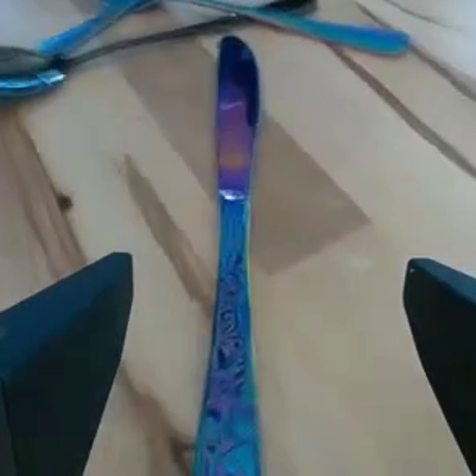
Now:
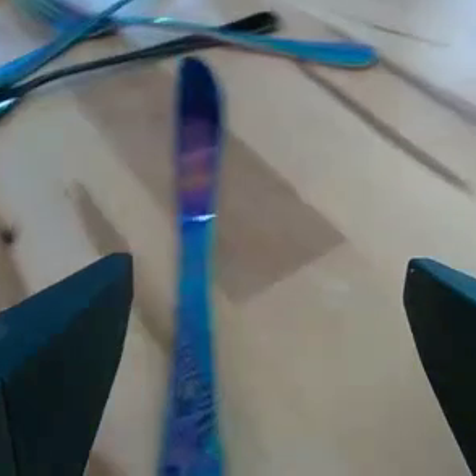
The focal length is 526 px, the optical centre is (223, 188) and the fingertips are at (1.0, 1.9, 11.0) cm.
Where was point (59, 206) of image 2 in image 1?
[109, 177]
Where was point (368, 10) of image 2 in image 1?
out of view
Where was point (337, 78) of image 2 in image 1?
[369, 64]
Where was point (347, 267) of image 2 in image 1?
[371, 247]
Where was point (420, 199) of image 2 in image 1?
[439, 188]
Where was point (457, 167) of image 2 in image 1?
[475, 158]
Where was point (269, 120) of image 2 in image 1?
[303, 104]
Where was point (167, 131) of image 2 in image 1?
[207, 110]
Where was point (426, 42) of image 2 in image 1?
[457, 30]
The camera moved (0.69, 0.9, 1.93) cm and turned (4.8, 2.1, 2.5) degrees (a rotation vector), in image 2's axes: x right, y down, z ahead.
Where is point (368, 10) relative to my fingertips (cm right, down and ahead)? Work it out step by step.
Match in image 1: out of view, so can't triangulate
Estimated depth ≈ 28.3 cm
Right of the camera ≈ 7.9 cm
Down from the camera ≈ -9.7 cm
Offset = (right, down, depth) - fingertips = (7.9, -9.7, 28.3) - (1.0, 1.9, 11.0) = (6.9, -11.6, 17.3) cm
Between the fingers? no
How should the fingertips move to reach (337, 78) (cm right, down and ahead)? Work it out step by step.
Match in image 1: (369, 64)
Lens distortion: small
Without the rotation = (369, 64) rotated by (-4.8, -2.1, -2.5) degrees = (342, 105)
Disparity in y = 105 - 78 = 27 px
Pixels from centre = 105 - 188 = -83 px
Depth = (focal length * move down - pixels from centre * move ahead) / disparity = (526 * 0.9 - (-83) * 1.93) / 27 = (473.4 - (-160.19)) / 27 = 633.59 / 27 = 23.5 cm
Right of the camera = (x - centre x) * depth / focal length = (337 - 223) * 23.5 / 526 = 5.1 cm
Down from the camera = (y - centre y) * depth / focal length = (78 - 188) * 23.5 / 526 = -4.9 cm
Offset = (right, down, depth) - fingertips = (5.1, -4.9, 23.5) - (1.0, 1.9, 11.0) = (4.1, -6.8, 12.5) cm
Between the fingers? no
